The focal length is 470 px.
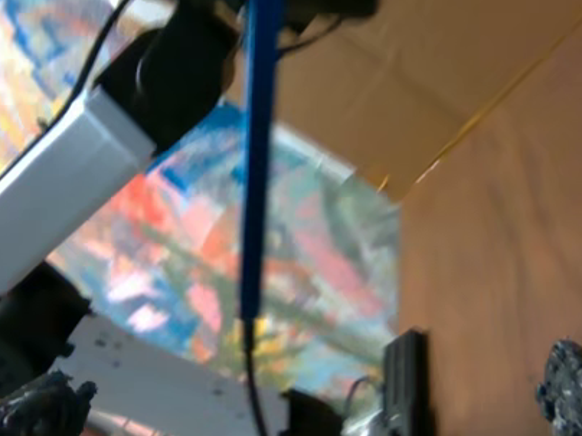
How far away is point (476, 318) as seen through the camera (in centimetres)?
52.1

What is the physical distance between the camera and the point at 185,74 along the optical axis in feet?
0.850

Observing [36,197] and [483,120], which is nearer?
[36,197]

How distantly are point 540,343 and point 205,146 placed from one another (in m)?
0.730

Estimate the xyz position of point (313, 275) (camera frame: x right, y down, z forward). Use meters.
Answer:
(0.054, 0.139, 1.128)

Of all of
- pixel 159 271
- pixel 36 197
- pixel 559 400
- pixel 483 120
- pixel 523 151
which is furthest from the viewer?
pixel 159 271

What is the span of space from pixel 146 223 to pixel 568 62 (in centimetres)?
92.6

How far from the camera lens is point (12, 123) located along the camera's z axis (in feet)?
3.311

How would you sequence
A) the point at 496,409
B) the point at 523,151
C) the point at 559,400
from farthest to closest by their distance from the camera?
the point at 523,151
the point at 496,409
the point at 559,400

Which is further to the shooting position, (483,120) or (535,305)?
(483,120)

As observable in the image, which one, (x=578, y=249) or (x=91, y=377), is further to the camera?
(x=578, y=249)

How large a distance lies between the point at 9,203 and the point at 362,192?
731mm

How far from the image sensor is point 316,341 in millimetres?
1282

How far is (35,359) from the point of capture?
34.0cm

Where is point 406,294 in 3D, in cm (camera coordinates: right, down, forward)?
(17.1, 11.3, 68.9)

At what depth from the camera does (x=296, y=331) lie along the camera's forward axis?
4.182ft

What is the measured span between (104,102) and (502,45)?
63.5cm

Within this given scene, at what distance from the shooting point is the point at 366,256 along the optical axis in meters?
1.054

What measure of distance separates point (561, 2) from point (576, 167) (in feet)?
0.955

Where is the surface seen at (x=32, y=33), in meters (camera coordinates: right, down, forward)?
(-0.486, -0.347, 0.876)

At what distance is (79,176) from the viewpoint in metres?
0.288

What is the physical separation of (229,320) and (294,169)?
55.6 cm

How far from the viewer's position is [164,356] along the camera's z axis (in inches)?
15.67
